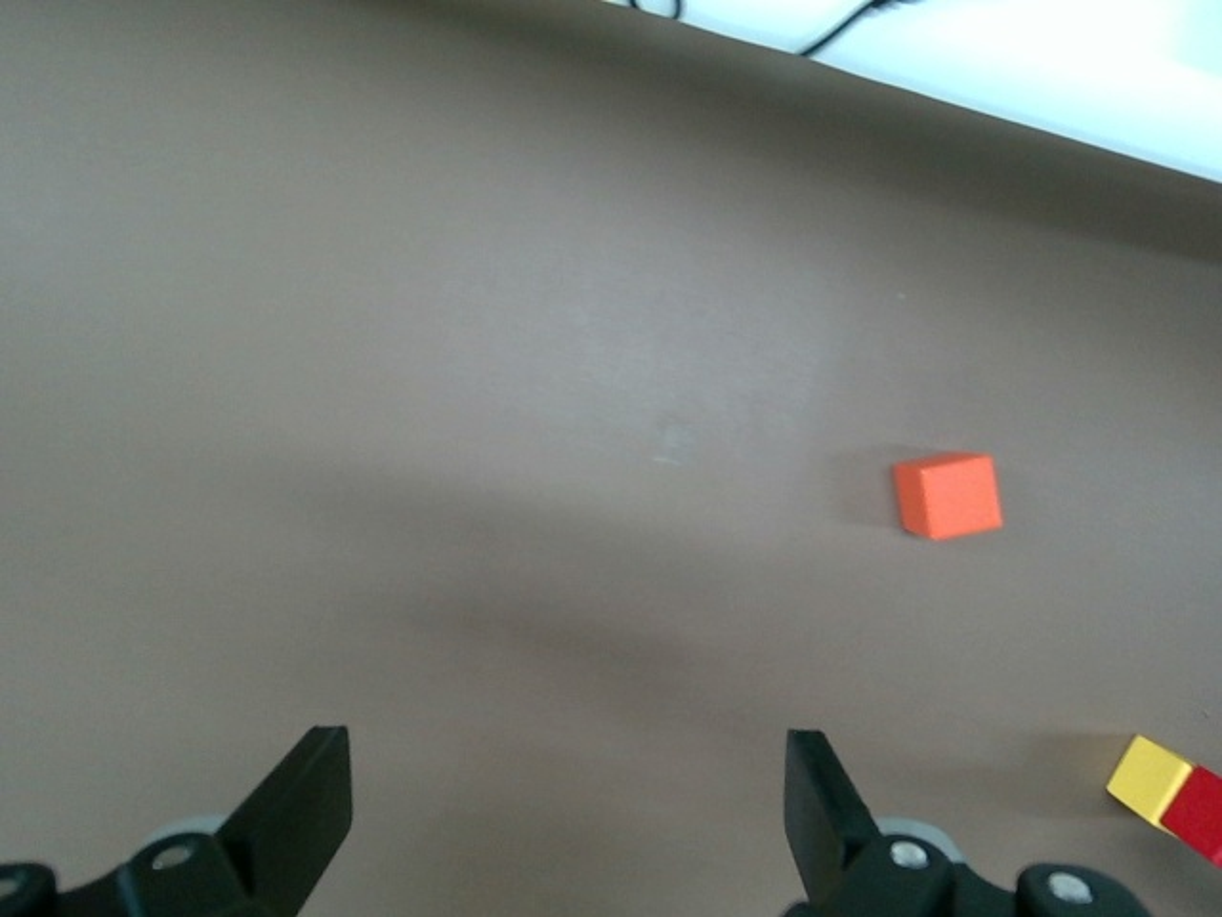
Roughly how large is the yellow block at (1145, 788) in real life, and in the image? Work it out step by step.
Physical span ≈ 5.0 cm
Endpoints: (1134, 810), (1167, 749)
Span in the image = √((1167 − 1134)² + (810 − 749)²) = 69 px
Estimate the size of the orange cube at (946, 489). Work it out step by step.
Physical span ≈ 5.4 cm
Endpoints: (941, 456), (954, 535)
Span in the image = √((954 − 941)² + (535 − 456)²) = 80 px
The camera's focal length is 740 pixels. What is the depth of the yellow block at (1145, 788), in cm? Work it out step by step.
Depth = focal length × physical span ÷ span in the image = 740 × 5.0 ÷ 69 = 53.6 cm
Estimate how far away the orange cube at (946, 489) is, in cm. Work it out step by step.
Depth = focal length × physical span ÷ span in the image = 740 × 5.4 ÷ 80 = 50.0 cm
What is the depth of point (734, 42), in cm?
51.7
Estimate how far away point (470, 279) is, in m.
0.52
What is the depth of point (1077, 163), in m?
0.53
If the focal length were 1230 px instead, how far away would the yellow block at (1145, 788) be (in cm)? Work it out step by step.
Depth = focal length × physical span ÷ span in the image = 1230 × 5.0 ÷ 69 = 89.1 cm
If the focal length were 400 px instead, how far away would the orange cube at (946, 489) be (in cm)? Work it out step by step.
Depth = focal length × physical span ÷ span in the image = 400 × 5.4 ÷ 80 = 27.0 cm
